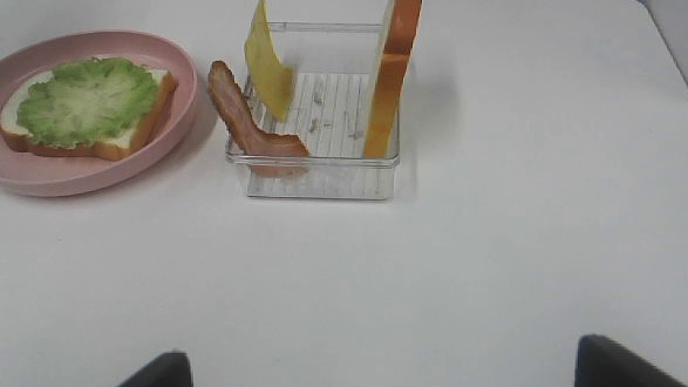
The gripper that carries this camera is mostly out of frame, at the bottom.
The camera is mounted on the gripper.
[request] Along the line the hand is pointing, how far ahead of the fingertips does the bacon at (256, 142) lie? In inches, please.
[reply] Approx. 13.9 inches.
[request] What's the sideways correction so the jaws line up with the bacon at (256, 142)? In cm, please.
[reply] From here, 8.6 centimetres to the left.
